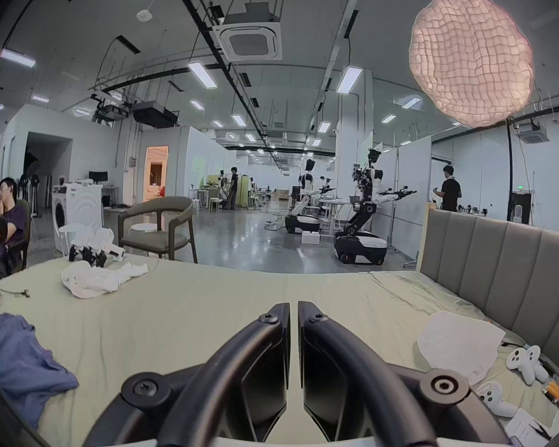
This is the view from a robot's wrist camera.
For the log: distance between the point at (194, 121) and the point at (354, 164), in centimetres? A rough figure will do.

It comes to 611cm.

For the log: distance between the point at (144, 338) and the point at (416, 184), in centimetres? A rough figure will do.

It comes to 317cm.

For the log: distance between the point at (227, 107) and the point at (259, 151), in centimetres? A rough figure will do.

It comes to 218cm.

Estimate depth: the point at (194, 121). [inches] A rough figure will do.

I'd estimate 273in.

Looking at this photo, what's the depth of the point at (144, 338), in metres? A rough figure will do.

Estimated at 0.41m.

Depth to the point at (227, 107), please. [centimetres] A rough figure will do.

Its depth is about 684cm.

